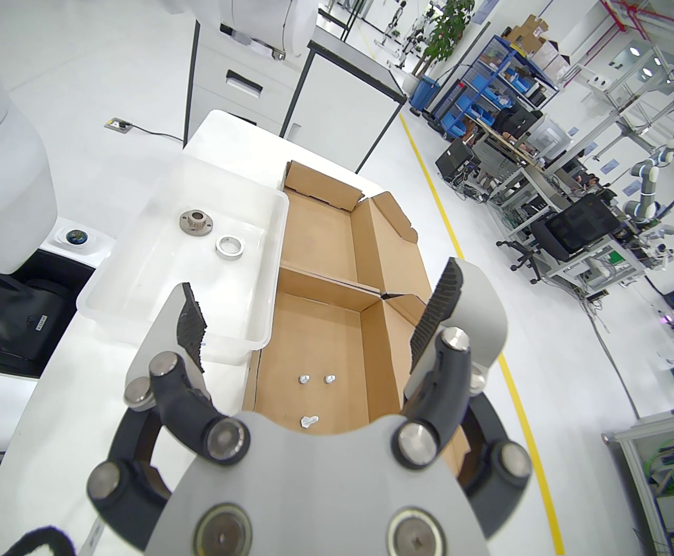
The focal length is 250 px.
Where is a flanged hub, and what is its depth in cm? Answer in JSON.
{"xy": [197, 220], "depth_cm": 43.9}
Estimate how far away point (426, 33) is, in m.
5.02
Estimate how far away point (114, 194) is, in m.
1.15
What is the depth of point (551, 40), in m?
4.01
